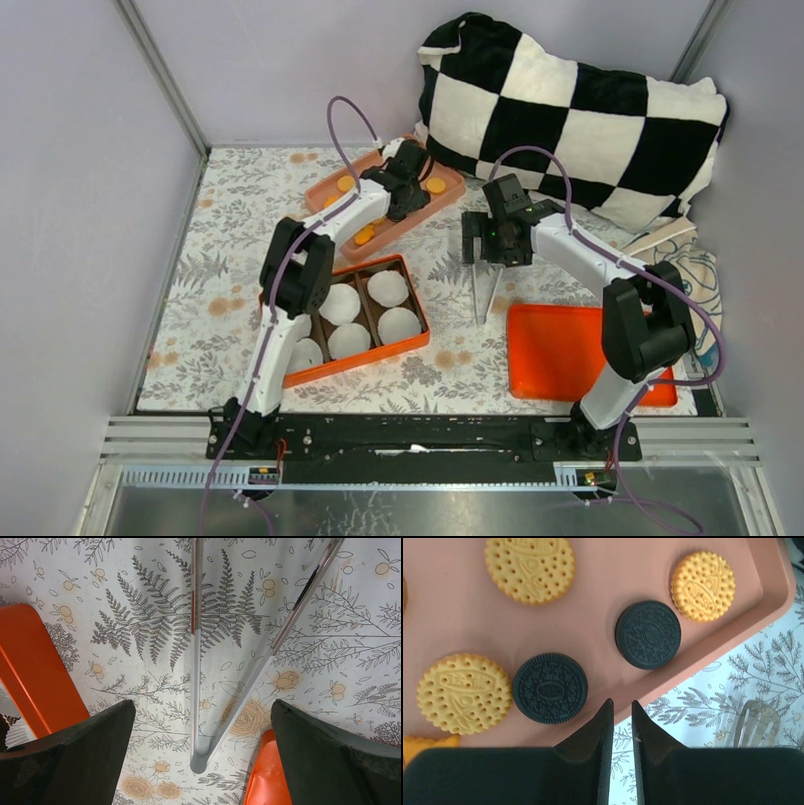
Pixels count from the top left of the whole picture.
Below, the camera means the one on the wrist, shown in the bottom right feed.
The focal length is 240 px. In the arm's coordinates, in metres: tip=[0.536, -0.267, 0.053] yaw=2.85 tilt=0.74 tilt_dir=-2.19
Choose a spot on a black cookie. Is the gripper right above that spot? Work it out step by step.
Black cookie: pixel (550, 687)
Where the gripper would land: (611, 691)
Error right in the image ≈ -0.043 m
Error up in the image ≈ 0.009 m
Image right, in the arm's axes = (cos(yaw), sin(yaw)) = (cos(2.85), sin(2.85)) = (-0.958, 0.287)
Image up, in the arm's axes = (-sin(yaw), cos(yaw)) = (-0.287, -0.958)
Move = error right × image right + error up × image up = -0.043 × (-0.958, 0.287) + 0.009 × (-0.287, -0.958) = (0.039, -0.021) m
Goal = tip + move = (0.536, -0.267) + (0.039, -0.021) = (0.575, -0.288) m
Distance to move = √(0.039² + (-0.021)²) = 0.044 m
Lined up (within 0.02 m)? 0.044 ≥ 0.02, so no
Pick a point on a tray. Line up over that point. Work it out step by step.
Tray: pixel (612, 583)
Where the gripper would land: (611, 691)
Error right in the image ≈ 0.001 m
Error up in the image ≈ 0.077 m
Image right, in the arm's axes = (cos(yaw), sin(yaw)) = (cos(2.85), sin(2.85)) = (-0.958, 0.287)
Image up, in the arm's axes = (-sin(yaw), cos(yaw)) = (-0.287, -0.958)
Move = error right × image right + error up × image up = 0.001 × (-0.958, 0.287) + 0.077 × (-0.287, -0.958) = (-0.023, -0.073) m
Goal = tip + move = (0.536, -0.267) + (-0.023, -0.073) = (0.513, -0.340) m
Distance to move = √((-0.023)² + (-0.073)²) = 0.077 m
Already lined up (within 0.02 m)? 0.077 ≥ 0.02, so no
